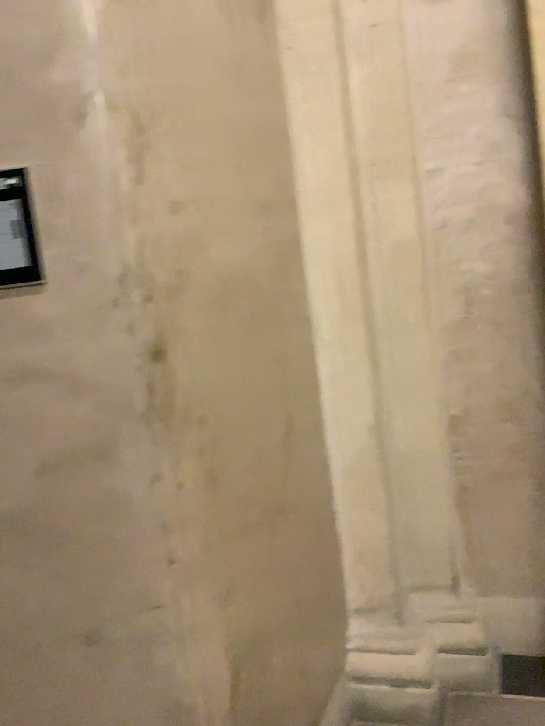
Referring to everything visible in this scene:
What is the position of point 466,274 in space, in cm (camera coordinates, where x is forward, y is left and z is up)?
(241, -67, 31)

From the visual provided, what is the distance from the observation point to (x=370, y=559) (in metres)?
2.31

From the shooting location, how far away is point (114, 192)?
1.25 metres

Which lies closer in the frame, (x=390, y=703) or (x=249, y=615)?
(x=249, y=615)

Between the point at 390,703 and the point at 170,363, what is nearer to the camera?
the point at 170,363

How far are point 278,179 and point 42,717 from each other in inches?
60.2

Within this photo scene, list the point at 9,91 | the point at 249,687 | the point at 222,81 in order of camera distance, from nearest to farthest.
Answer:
the point at 9,91, the point at 249,687, the point at 222,81

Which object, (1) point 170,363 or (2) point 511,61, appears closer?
(1) point 170,363

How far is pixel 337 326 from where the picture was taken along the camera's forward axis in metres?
2.22

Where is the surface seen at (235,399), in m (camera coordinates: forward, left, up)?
(1.70, 0.09, -0.09)

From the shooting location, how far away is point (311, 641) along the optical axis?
6.92 feet

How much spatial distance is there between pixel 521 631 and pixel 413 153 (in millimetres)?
1743

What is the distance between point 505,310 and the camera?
94.0 inches

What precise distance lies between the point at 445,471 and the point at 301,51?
1.50 meters

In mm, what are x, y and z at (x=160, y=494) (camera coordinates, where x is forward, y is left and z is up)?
(1325, 210, -246)

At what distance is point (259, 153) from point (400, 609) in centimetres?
158

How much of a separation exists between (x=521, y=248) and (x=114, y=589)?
5.62ft

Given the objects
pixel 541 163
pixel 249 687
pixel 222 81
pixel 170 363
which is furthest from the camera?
pixel 541 163

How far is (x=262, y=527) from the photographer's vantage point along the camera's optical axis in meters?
1.80

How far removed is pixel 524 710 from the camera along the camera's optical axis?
7.35 ft

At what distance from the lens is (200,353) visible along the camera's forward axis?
1.53 m

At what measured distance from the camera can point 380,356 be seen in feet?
7.74

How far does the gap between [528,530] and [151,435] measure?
1686 mm
